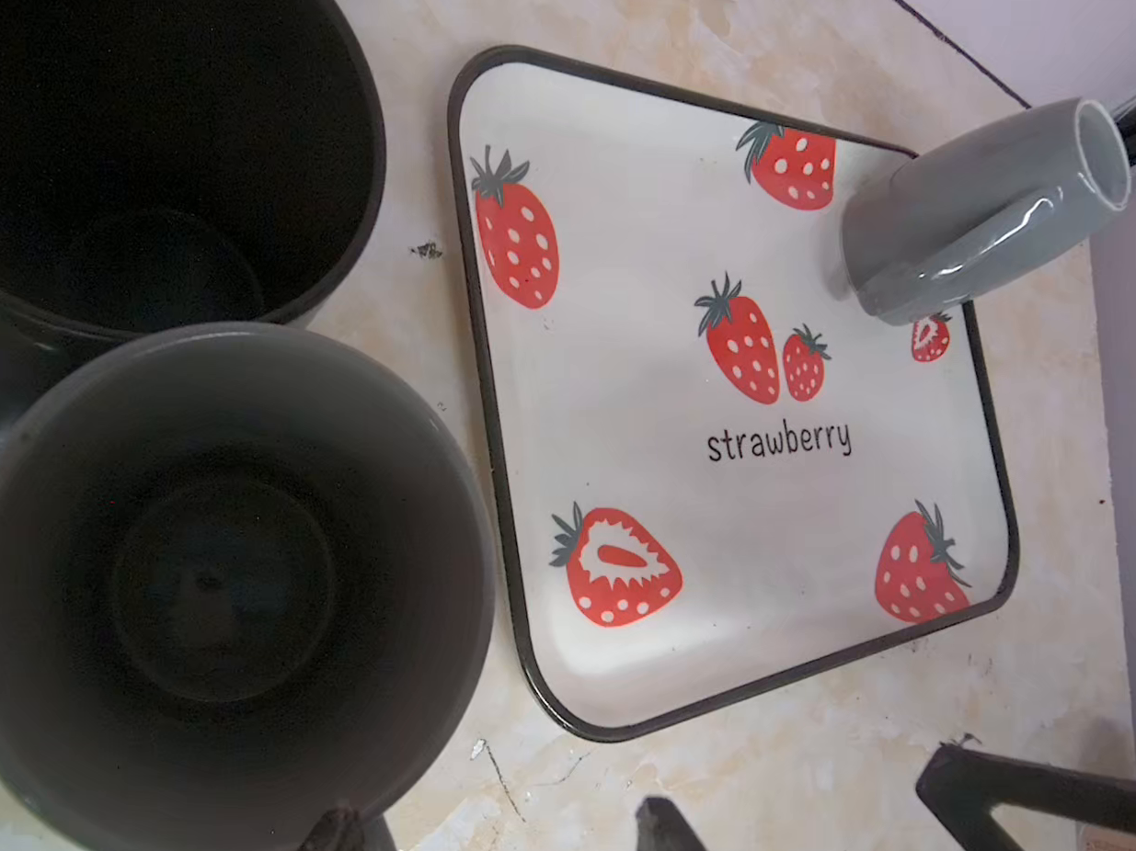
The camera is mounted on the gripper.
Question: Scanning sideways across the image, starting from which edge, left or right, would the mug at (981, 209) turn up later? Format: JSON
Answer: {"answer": "left"}

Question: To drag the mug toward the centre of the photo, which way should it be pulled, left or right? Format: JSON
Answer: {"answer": "left"}

